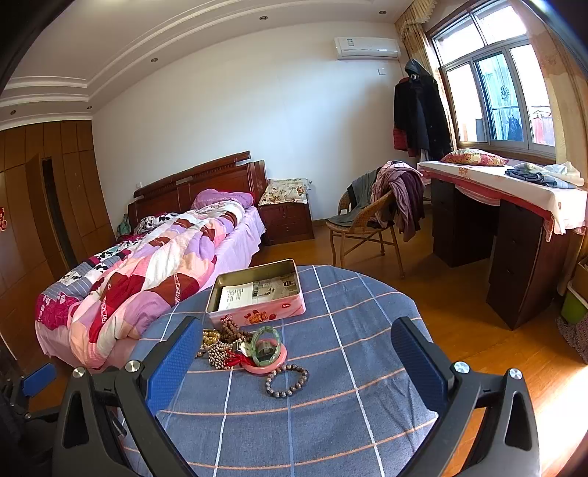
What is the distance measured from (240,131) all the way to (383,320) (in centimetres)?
259.3

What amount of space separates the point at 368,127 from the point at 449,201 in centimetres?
149.2

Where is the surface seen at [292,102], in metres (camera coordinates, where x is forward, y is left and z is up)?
(2.166, 0.050, 1.705)

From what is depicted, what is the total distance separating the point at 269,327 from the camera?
0.367m

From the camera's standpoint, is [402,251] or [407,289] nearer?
[407,289]

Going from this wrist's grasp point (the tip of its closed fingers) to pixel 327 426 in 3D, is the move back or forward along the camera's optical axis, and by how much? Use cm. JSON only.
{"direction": "forward", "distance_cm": 8.0}

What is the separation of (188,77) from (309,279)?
10.204 ft

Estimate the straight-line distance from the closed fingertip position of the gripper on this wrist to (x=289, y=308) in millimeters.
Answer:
303

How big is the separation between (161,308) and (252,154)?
216.4 cm

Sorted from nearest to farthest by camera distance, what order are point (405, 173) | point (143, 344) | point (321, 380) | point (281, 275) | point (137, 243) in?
point (321, 380) → point (143, 344) → point (281, 275) → point (405, 173) → point (137, 243)

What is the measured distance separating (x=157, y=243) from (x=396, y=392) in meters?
1.465

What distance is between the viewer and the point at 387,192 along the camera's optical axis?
1.118 meters

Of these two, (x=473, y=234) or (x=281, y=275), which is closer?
(x=281, y=275)

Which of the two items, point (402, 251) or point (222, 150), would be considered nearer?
point (402, 251)

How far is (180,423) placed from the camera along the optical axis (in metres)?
0.221

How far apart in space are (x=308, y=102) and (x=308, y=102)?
0.41 inches

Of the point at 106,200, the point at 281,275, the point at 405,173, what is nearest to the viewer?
the point at 281,275

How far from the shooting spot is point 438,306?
44.15 inches

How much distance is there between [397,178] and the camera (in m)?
1.107

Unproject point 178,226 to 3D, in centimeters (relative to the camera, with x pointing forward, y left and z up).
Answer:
(164.9, 96.3, 21.4)

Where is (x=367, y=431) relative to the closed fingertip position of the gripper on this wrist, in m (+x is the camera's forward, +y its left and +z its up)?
(0.058, -0.079, -0.167)

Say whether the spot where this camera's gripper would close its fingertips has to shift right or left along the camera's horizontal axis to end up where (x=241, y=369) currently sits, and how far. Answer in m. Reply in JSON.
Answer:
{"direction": "left", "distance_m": 0.091}

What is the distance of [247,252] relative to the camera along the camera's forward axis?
1713 mm

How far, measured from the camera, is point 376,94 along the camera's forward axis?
6.787 ft

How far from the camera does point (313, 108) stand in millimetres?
2180

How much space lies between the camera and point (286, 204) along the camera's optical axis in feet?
7.340

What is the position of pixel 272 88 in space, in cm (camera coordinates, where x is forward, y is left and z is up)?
(210.4, 28.5, 189.5)
